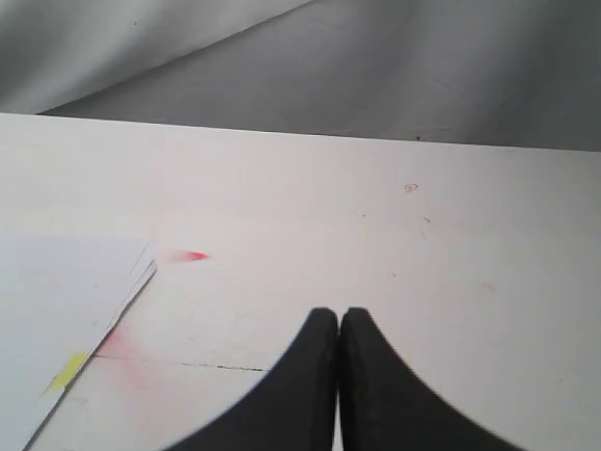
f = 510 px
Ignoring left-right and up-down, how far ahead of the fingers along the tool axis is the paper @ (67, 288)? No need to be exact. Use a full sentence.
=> For the fingertips to be even with the paper @ (67, 288), the arm must advance 0.26 m.
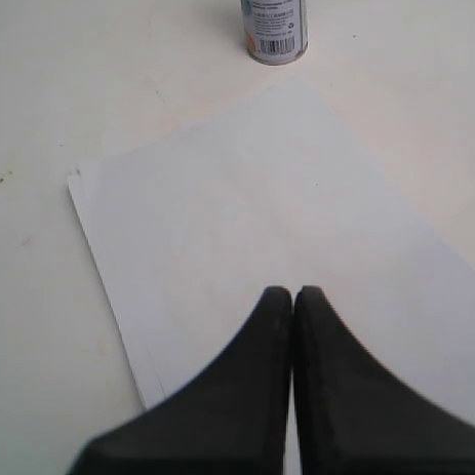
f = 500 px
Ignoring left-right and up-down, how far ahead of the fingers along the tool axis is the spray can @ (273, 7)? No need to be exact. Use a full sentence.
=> For the fingertips to be even with the spray can @ (273, 7), the arm must advance 0.36 m.
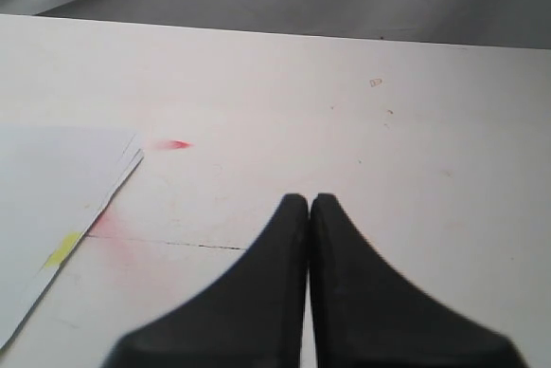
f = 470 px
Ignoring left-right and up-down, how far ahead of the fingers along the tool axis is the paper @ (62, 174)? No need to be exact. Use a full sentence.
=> For the fingertips to be even with the paper @ (62, 174), the arm must advance 0.26 m.
